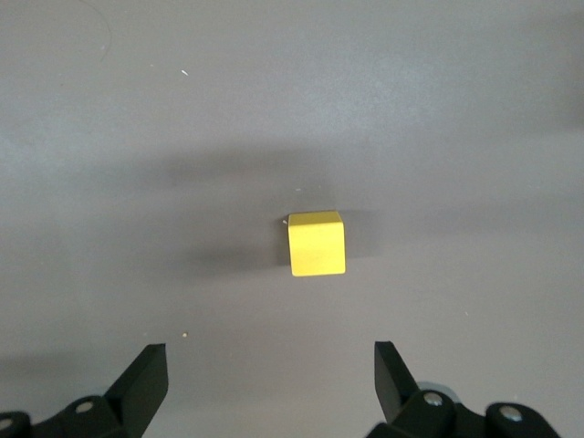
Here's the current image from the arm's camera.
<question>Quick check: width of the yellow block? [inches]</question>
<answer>2.0in</answer>
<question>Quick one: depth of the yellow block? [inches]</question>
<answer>12.8in</answer>
